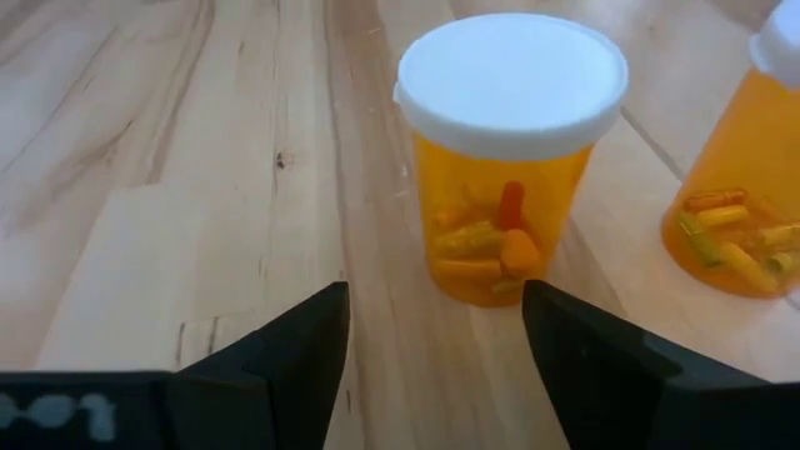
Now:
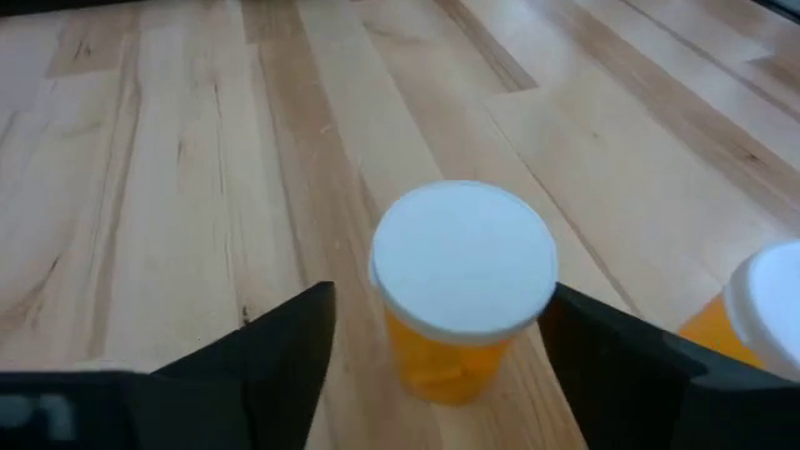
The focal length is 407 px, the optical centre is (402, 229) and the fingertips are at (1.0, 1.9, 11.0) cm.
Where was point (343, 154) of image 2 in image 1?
[386, 46]
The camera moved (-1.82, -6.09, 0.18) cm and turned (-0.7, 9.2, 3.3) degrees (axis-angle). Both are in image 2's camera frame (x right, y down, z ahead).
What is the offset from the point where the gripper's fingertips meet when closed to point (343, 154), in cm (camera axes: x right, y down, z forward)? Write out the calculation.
In image 1: (386, 46)
Lens distortion: small
Without the rotation = (386, 46) rotated by (0.7, -9.2, -3.3) degrees = (308, 39)
Parallax in y = 39 - 154 = -115 px
Pixels from centre = 39 - 229 = -190 px
Depth = (focal length × move down - pixels from centre × move ahead) / parallax = (407 × (-6.09) - (-190) × 0.18) / (-115) = (-2478.63 - (-34.2)) / (-115) = -2444.43 / (-115) = 21.3 cm
Right of the camera = (x - centre x) × depth / focal length = (343 - 402) × 21.3 / 407 = -3.1 cm
Down from the camera = (y - centre y) × depth / focal length = (154 - 229) × 21.3 / 407 = -3.9 cm
From the fingertips = (right, down, depth) - fingertips = (-3.1, -3.9, 21.3) - (1.0, 1.9, 11.0) = (-4.1, -5.8, 10.3) cm
Would closing now pinch that exact spot? no
